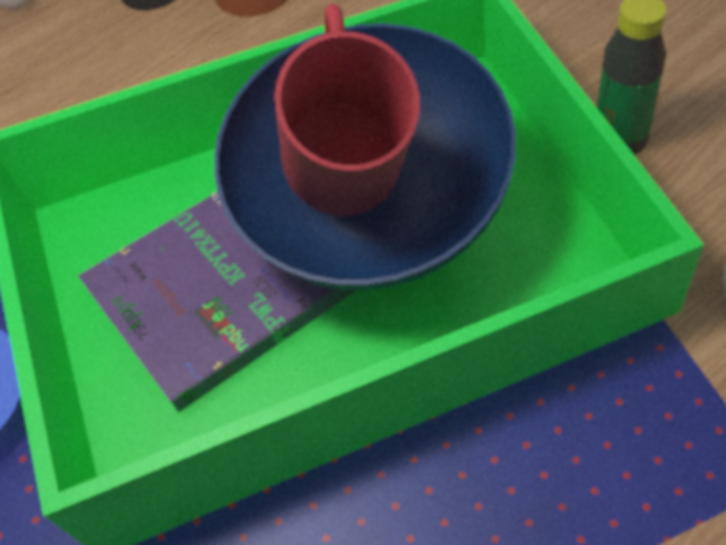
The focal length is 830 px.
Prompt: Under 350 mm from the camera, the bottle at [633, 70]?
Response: nope

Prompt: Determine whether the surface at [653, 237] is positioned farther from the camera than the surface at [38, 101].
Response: nope

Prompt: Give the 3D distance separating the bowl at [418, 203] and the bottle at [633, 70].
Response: around 174 mm

